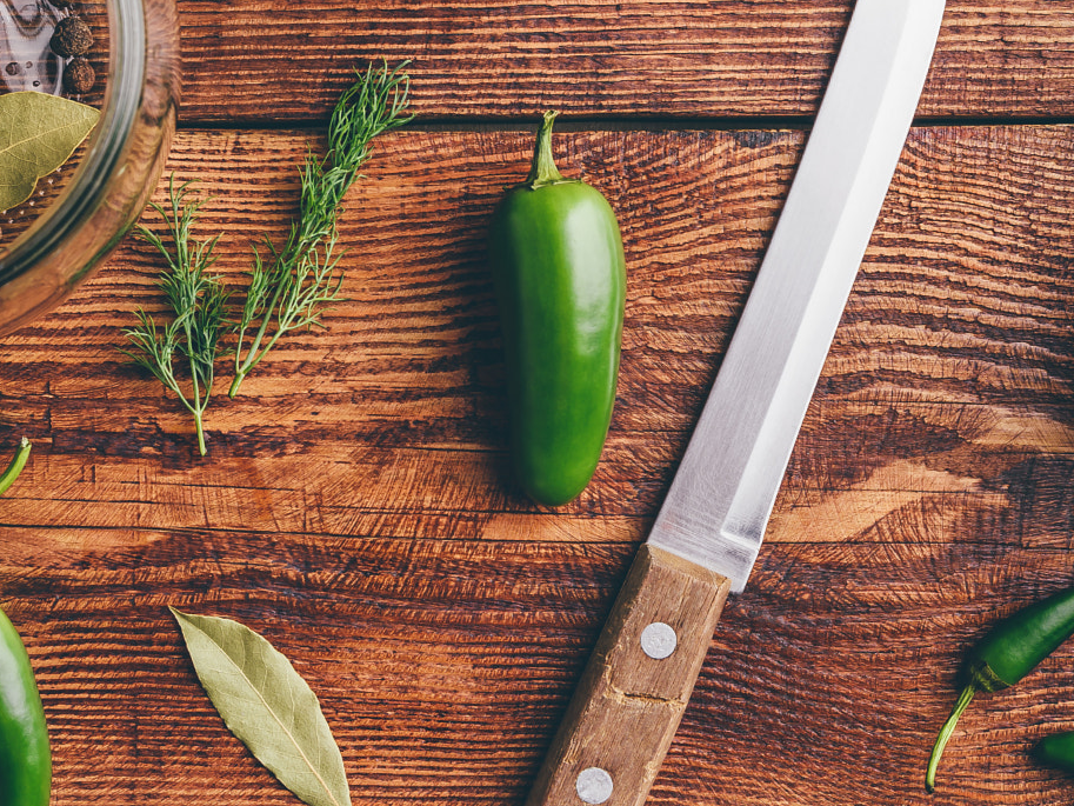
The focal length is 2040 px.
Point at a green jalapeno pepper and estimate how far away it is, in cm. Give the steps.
Pixel: (558, 324)
Endpoints: (547, 112), (562, 503)
Apparent size = √((562 - 547)² + (503 - 112)²) = 391 px
Real size ≈ 6.6 cm
Depth = focal length · real size / apparent size = 2040 · 6.6 / 391 = 34.4 cm
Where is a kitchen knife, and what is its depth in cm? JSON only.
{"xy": [707, 512], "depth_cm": 35.2}
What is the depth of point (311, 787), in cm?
35.3
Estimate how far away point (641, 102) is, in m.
0.359
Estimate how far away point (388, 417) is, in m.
0.358
